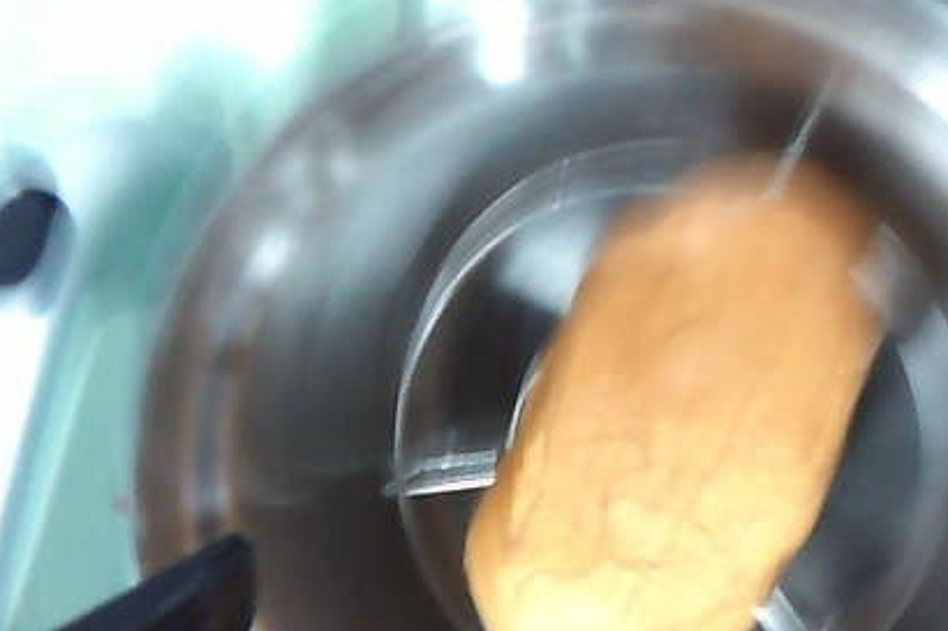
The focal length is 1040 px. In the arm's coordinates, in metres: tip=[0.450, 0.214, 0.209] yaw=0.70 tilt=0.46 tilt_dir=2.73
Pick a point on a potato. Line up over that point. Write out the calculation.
Potato: at (662, 481)
Spot straight below the gripper: (705, 494)
Gap right in the image ≈ -0.008 m
Gap up in the image ≈ 0.003 m
Image right, in the arm's axes = (cos(yaw), sin(yaw)) = (cos(0.70), sin(0.70)) = (0.765, 0.644)
Image up, in the arm's axes = (-sin(yaw), cos(yaw)) = (-0.644, 0.765)
Move = gap right × image right + gap up × image up = -0.008 × (0.765, 0.644) + 0.003 × (-0.644, 0.765) = (-0.008, -0.003) m
New position = tip + move = (0.450, 0.214) + (-0.008, -0.003) = (0.442, 0.211) m
Distance to move = √((-0.008)² + (-0.003)²) = 0.009 m
Lined up before moving (within 0.02 m)? 0.009 < 0.02, so yes
